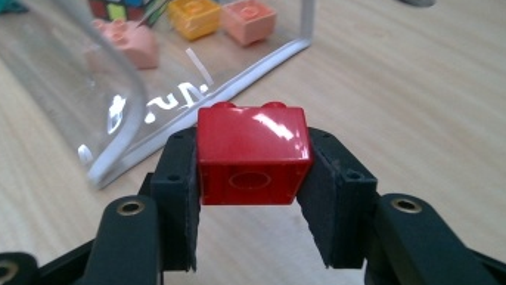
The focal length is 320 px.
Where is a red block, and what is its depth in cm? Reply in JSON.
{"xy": [254, 149], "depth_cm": 8.6}
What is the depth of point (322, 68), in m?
0.254
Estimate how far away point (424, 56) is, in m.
0.273
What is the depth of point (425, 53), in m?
0.276
